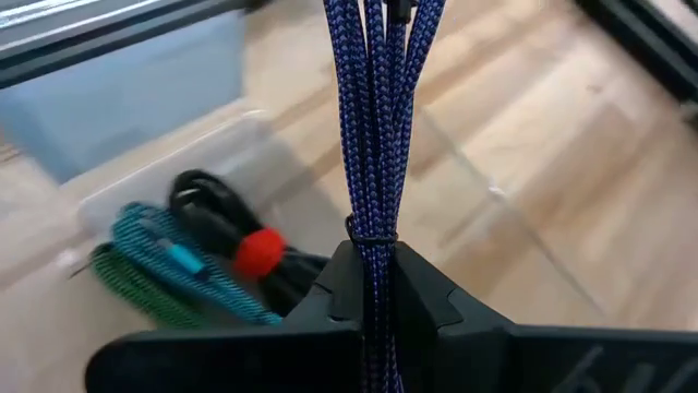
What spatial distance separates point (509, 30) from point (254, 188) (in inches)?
11.64

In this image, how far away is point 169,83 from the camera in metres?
0.225

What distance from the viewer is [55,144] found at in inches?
7.67

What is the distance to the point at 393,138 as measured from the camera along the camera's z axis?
9.3 cm

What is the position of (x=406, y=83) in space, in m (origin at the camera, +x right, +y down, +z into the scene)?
(0.015, -0.031, 0.095)

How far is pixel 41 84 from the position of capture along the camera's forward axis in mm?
204

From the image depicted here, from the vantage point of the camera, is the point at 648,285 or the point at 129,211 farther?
the point at 648,285

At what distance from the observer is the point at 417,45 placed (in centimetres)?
9.4

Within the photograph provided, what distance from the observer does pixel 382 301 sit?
0.089 metres

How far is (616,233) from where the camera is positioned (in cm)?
28.3

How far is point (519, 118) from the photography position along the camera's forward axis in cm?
30.2

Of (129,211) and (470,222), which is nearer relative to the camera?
(129,211)

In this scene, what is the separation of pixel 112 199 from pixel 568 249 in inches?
12.08

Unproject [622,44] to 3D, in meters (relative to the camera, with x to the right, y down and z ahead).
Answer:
(0.296, -0.169, 0.382)

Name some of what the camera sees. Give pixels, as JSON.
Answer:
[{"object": "teal cable", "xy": [179, 262]}, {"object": "purple cable", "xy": [375, 120]}]

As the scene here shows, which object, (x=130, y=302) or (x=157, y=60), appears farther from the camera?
(x=157, y=60)

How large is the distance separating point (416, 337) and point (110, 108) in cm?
22.6

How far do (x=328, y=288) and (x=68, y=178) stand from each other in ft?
0.633
